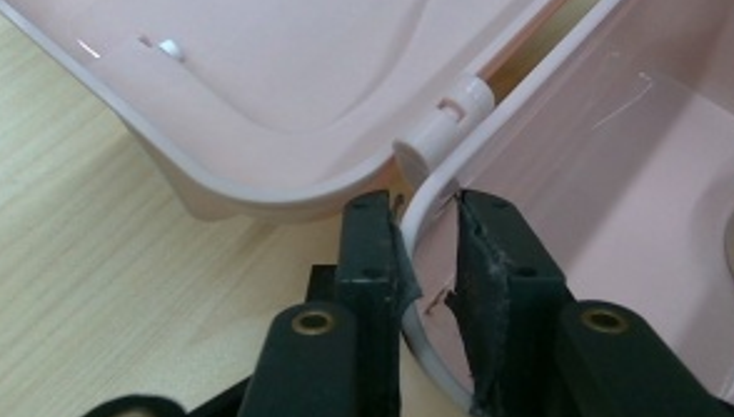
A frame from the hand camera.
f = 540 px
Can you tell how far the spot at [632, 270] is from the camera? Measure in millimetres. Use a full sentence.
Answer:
The camera sees the spot at [632, 270] at a depth of 222 millimetres.
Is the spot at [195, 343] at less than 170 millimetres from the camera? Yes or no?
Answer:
No
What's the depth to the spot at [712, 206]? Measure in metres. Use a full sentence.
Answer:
From where the picture was taken, the spot at [712, 206] is about 0.233 metres away.
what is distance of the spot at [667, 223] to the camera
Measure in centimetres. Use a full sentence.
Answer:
Looking through the camera, the spot at [667, 223] is about 23.0 centimetres away.
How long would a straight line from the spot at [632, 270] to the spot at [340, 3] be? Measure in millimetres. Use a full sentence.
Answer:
Between the spot at [632, 270] and the spot at [340, 3], the distance is 158 millimetres.
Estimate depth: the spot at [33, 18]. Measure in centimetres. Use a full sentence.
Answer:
The spot at [33, 18] has a depth from the camera of 16.1 centimetres.
